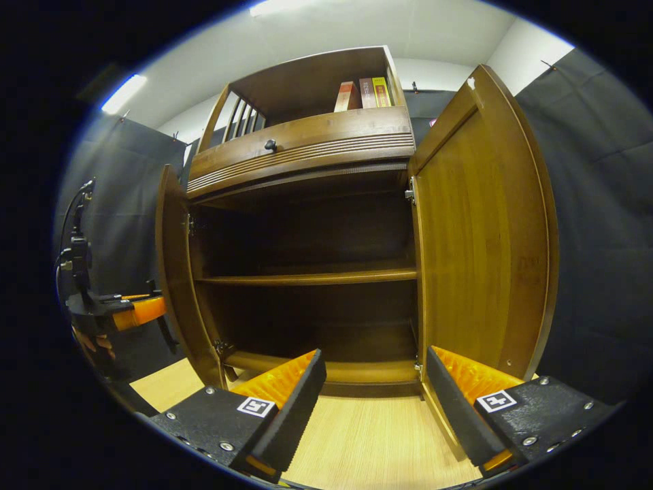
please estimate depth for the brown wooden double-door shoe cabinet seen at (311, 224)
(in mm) That's 800 mm.
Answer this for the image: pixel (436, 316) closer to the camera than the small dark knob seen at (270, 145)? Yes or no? yes
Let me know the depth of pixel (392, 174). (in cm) 42.5 cm.
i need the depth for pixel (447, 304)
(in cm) Pixel (447, 304) sits about 23.0 cm away.
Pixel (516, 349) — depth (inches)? I'd estimate 3.3 in.
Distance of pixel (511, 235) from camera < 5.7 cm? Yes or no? no
